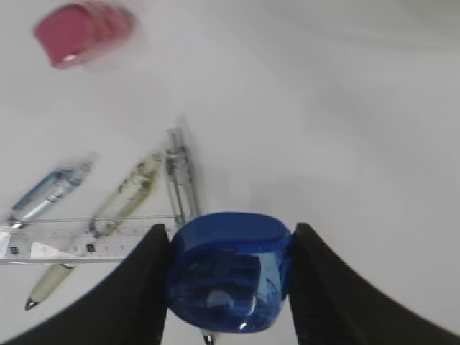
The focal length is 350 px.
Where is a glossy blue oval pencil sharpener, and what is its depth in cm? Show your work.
Location: (227, 283)
Endpoints: (171, 267), (289, 277)
Apparent span = sqrt((289 - 171)^2 + (277 - 267)^2) = 118 px
Real span ≈ 3.5 cm
Depth = focal length * real span / apparent span = 350 * 3.5 / 118 = 10.4 cm
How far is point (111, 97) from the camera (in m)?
0.20
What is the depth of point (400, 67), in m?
0.17
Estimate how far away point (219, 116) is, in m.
0.19
